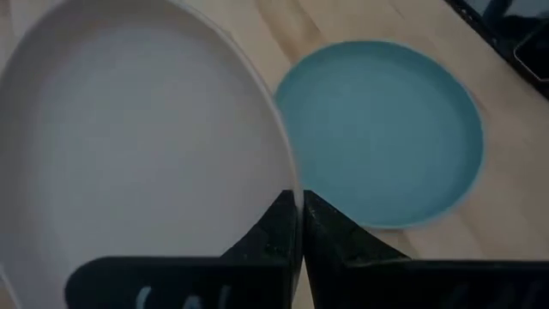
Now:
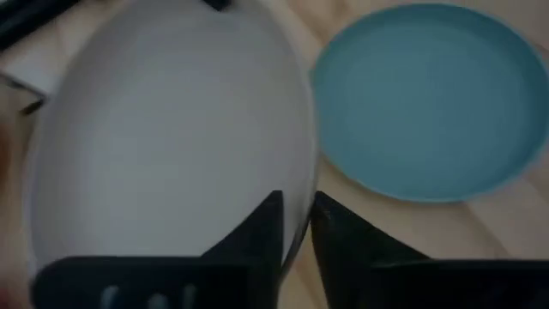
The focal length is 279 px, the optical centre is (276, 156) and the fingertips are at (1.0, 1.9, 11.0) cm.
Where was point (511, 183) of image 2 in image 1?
[444, 216]
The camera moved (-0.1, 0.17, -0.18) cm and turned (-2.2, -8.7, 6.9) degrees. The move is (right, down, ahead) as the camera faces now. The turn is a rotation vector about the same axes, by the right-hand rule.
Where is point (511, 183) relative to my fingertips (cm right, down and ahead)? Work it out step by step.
Same point in image 1: (444, 216)
Lens distortion: small
Without the rotation = (444, 216) rotated by (2.2, 8.7, -6.9) degrees = (513, 186)
Shift in y = 186 - 183 = 3 px, too small to triangulate
Depth ≈ 20.8 cm
Right of the camera ≈ 17.8 cm
Down from the camera ≈ 2.0 cm
From the fingertips = (right, down, depth) - fingertips = (17.8, 2.0, 20.8) - (1.0, 1.9, 11.0) = (16.8, 0.1, 9.8) cm
Between the fingers? no
